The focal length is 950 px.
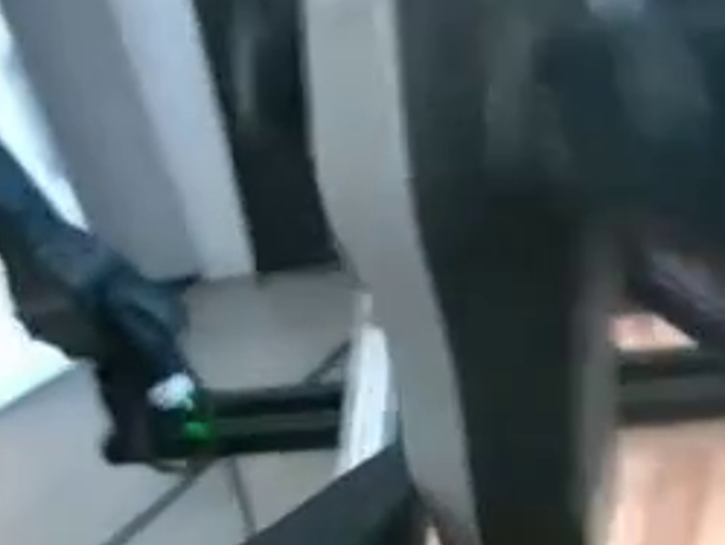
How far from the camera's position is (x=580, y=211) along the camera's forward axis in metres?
0.069

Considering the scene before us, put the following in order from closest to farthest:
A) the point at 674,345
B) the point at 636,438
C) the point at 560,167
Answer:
the point at 560,167, the point at 636,438, the point at 674,345

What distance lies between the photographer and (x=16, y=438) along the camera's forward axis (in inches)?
140.01

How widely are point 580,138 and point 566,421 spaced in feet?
0.081

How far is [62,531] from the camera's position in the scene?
105.95 inches

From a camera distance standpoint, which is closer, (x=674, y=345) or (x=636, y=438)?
(x=636, y=438)

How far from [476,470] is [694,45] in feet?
0.127

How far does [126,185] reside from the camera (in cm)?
451.2

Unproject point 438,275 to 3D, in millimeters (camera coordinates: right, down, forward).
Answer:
(6, 0, 72)

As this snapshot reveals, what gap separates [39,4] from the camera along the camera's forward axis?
170.83 inches

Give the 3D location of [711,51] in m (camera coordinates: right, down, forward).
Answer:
(0.026, -0.017, 0.068)

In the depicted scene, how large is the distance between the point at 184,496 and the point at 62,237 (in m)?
2.159

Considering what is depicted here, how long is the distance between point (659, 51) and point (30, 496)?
3147mm

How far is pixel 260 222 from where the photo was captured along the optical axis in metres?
4.451

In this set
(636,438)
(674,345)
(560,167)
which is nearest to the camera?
(560,167)

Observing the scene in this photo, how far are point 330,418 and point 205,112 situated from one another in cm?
393.8

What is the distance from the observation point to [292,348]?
12.136ft

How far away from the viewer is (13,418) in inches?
149.28

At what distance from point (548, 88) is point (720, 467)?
0.459 metres

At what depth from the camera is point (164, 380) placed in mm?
724

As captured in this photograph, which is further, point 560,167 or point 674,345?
point 674,345

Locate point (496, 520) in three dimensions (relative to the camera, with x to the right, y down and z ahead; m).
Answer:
(0.012, 0.022, 0.081)
